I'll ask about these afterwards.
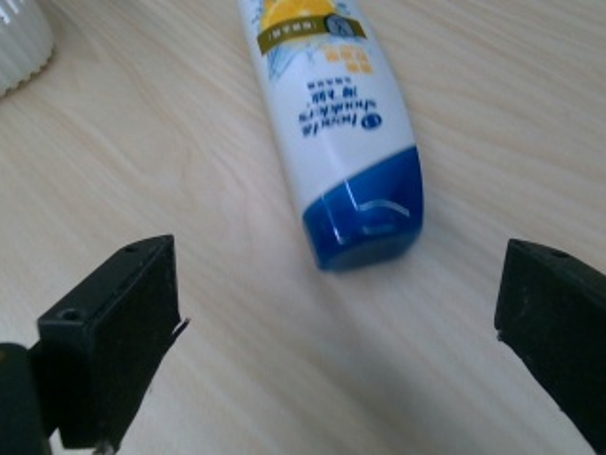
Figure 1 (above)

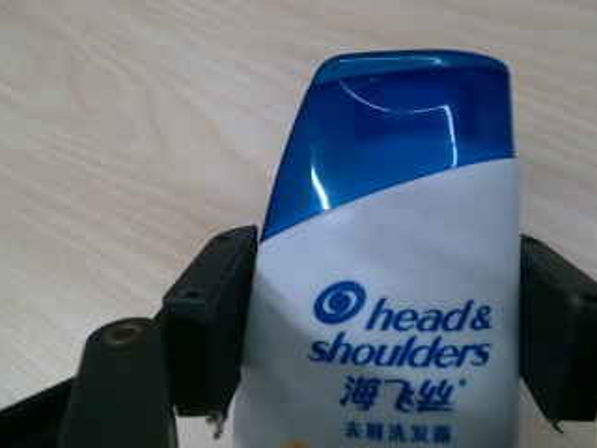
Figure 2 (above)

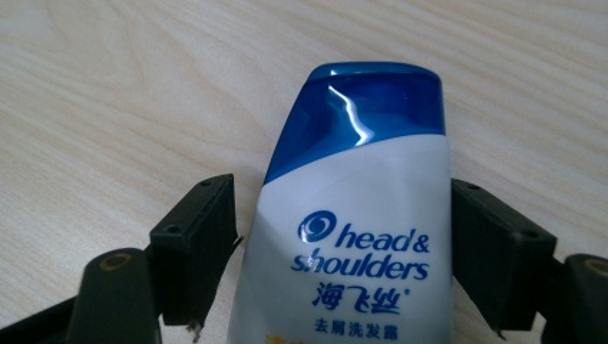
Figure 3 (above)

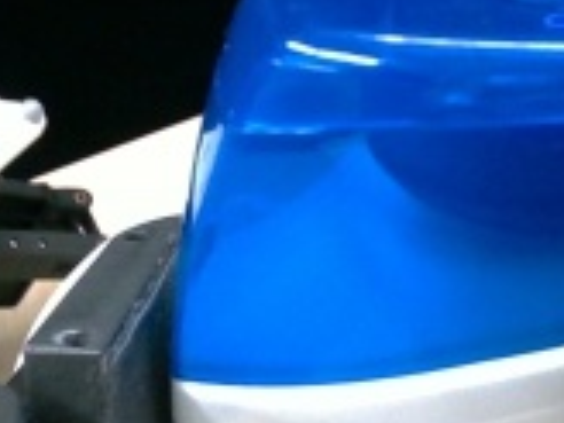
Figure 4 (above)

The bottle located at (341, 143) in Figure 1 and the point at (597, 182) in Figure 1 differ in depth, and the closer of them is the bottle located at (341, 143) in Figure 1.
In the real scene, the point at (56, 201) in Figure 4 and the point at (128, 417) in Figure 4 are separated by 226 mm, point to point.
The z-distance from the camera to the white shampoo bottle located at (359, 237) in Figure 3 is 70 mm.
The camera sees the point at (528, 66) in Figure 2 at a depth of 151 mm.
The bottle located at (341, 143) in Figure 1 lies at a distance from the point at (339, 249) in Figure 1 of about 41 mm.
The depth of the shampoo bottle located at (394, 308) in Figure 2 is 74 mm.
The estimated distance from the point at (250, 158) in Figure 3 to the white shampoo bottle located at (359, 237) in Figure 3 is 61 mm.
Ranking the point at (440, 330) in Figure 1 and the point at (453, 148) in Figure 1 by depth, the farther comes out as the point at (453, 148) in Figure 1.
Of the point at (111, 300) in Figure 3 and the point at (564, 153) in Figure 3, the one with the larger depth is the point at (564, 153) in Figure 3.
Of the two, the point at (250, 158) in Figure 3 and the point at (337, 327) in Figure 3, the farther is the point at (250, 158) in Figure 3.
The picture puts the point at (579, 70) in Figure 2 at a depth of 147 mm.
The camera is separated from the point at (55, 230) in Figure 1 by 190 mm.
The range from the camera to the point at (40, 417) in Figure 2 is 63 mm.
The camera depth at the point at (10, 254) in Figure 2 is 158 mm.
